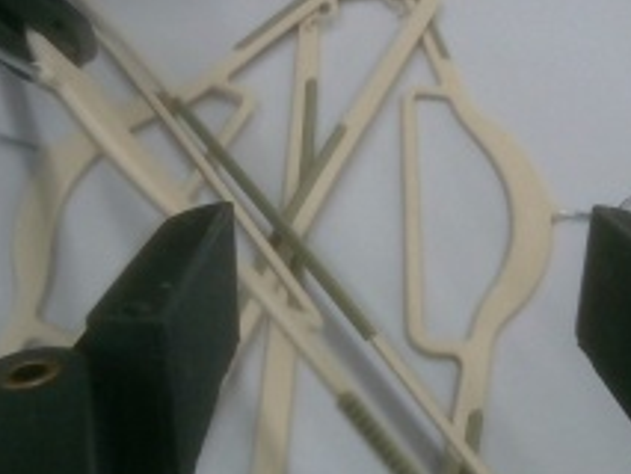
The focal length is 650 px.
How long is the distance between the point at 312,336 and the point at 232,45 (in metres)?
0.180

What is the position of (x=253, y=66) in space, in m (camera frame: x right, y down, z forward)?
(-0.034, -0.094, 0.352)

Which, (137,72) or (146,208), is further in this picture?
(137,72)

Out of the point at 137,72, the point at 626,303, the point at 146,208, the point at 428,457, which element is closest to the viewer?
the point at 626,303

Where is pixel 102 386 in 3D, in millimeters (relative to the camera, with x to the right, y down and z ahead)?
(-23, 16, 71)

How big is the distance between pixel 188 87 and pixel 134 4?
0.076 meters

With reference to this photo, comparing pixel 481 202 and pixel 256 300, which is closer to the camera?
pixel 256 300

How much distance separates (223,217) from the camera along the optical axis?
9.5 cm

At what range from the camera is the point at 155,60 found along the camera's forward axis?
34.7 centimetres

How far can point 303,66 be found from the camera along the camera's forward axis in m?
0.351

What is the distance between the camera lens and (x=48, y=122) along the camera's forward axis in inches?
12.57

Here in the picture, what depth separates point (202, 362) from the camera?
0.083 metres

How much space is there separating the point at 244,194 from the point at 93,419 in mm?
243

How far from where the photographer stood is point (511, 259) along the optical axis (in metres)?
0.292

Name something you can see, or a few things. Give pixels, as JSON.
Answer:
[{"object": "raised hanger", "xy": [146, 170]}]

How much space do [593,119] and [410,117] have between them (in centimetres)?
10.5

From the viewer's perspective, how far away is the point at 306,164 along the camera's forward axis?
313 mm

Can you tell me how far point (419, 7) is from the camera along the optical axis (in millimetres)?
382
